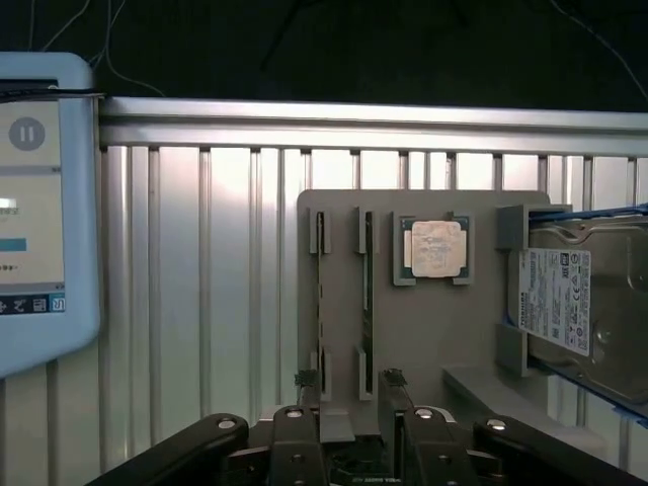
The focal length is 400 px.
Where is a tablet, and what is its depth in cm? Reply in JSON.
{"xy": [41, 203], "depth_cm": 27.7}
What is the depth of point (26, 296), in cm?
27.5
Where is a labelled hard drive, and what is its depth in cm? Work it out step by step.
Pixel: (577, 305)
Edge pixels: (578, 220), (578, 383)
Apparent span = 383 − 220 = 163 px
Real span ≈ 10.0 cm
Depth = focal length × real span ÷ apparent span = 400 × 10.0 ÷ 163 = 24.5 cm
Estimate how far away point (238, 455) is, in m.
0.094
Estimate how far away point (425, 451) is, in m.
0.088
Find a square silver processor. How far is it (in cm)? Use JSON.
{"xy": [434, 248], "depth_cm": 30.7}
